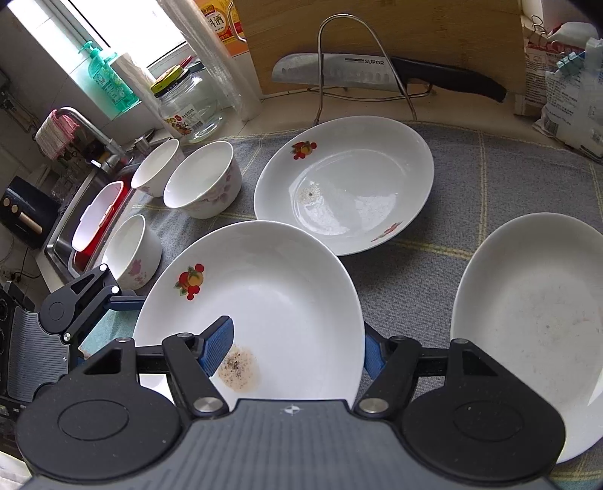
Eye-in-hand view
### Distance, the spot at (192, 219) to the spot at (227, 232)?
A: 10.0 cm
B: 4.6 cm
C: 21.9 cm
D: 2.1 cm
C

### Distance, the spot at (374, 172) to the spot at (333, 217)?
A: 14.6 cm
B: 6.7 cm
C: 3.0 cm
B

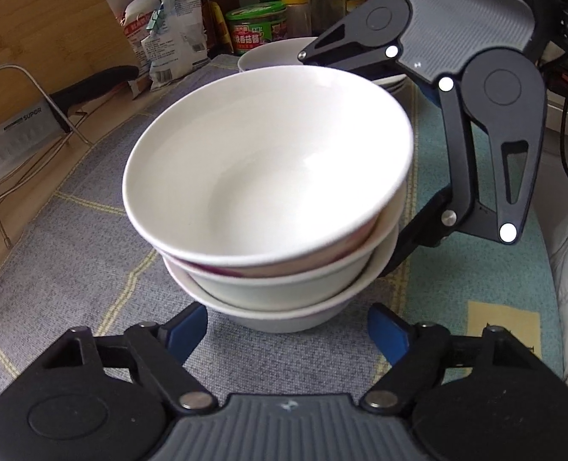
### Distance, the spot at (113, 292) to the spot at (229, 107)?
A: 13.7 cm
B: 6.7 cm
C: 3.3 cm
D: 27.8 cm
A

### Distance, the spot at (79, 258) to the spot at (474, 55)?
A: 56.5 cm
B: 14.2 cm
C: 112.7 cm
D: 28.3 cm
D

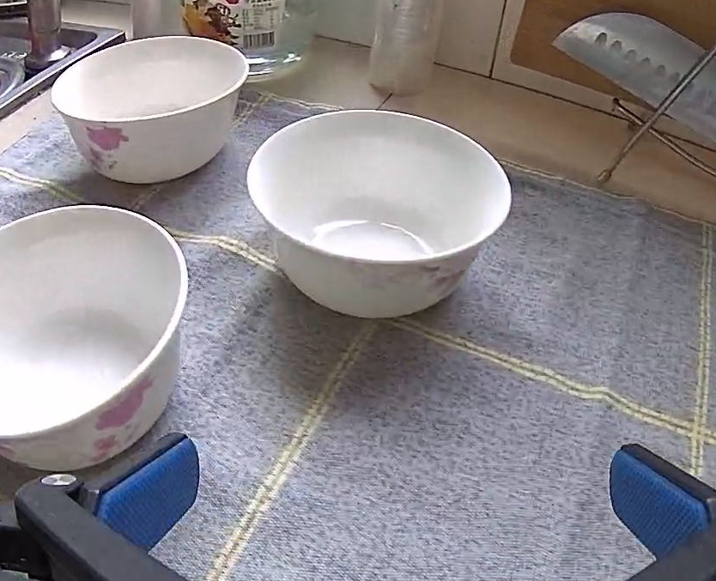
### Distance, the spot at (343, 179) to the spot at (637, 422)?
A: 70.9 cm
B: 35.8 cm
C: 140.4 cm
D: 18.1 cm
D

### Distance, the spot at (345, 396) to the spot at (136, 570)?
A: 19.2 cm
B: 9.5 cm
A

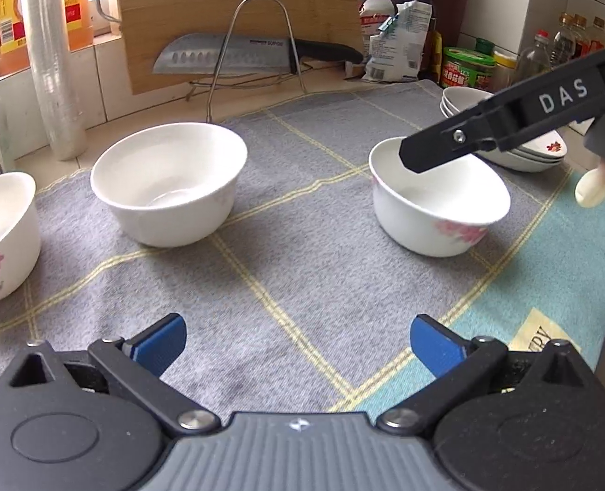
### Distance, the spot at (403, 382) to the spot at (525, 168)?
A: 57.6 cm
B: 16.2 cm
C: 30.5 cm
D: 8.6 cm
C

### Distance, the spot at (581, 75) to the spot at (370, 56)?
A: 52.0 cm
B: 86.4 cm
C: 143.3 cm
D: 31.4 cm
A

